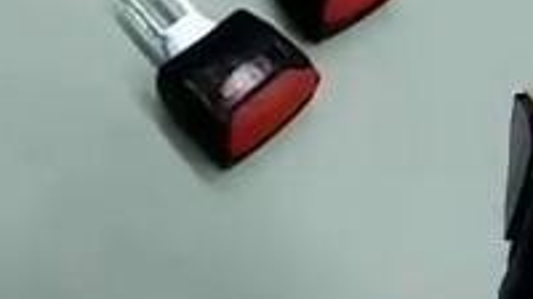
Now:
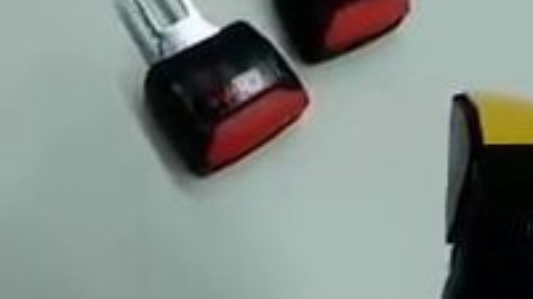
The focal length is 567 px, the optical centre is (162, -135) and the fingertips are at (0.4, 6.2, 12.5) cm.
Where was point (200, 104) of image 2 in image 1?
[214, 97]
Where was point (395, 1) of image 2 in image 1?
out of view
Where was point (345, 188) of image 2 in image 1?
[368, 155]
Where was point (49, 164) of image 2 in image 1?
[73, 176]
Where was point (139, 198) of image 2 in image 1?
[165, 198]
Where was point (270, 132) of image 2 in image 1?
[287, 113]
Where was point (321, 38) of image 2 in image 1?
[321, 15]
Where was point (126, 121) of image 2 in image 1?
[142, 124]
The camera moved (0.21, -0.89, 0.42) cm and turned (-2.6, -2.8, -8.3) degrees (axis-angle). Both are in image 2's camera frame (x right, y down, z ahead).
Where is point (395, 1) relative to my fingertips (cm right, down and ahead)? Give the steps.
In image 1: out of view, so can't triangulate
Depth by eye ≈ 23.1 cm
Right of the camera ≈ 10.3 cm
Down from the camera ≈ 6.0 cm
From the fingertips = (right, down, depth) - fingertips = (10.3, 6.0, 23.1) - (0.4, 6.2, 12.5) = (9.9, -0.2, 10.6) cm
Between the fingers? no
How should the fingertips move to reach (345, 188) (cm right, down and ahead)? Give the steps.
In image 1: (368, 155)
Lens distortion: too large to triangulate
Depth by eye ≈ 19.1 cm
Right of the camera ≈ 7.3 cm
Down from the camera ≈ 12.9 cm
From the fingertips = (right, down, depth) - fingertips = (7.3, 12.9, 19.1) - (0.4, 6.2, 12.5) = (6.9, 6.7, 6.6) cm
Between the fingers? no
